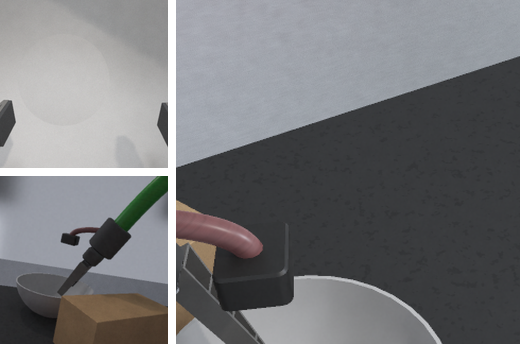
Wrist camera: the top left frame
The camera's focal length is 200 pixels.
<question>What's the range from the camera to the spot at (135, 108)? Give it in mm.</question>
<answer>That's 159 mm.</answer>
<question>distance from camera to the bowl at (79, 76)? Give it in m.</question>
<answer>The depth is 0.171 m.</answer>
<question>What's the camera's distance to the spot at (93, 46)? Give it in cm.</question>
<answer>It's 17.3 cm away.</answer>
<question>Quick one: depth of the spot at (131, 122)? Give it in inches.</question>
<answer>That's 6.2 in.</answer>
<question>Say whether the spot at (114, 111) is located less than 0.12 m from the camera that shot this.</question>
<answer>no</answer>
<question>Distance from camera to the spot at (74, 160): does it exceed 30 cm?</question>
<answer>no</answer>
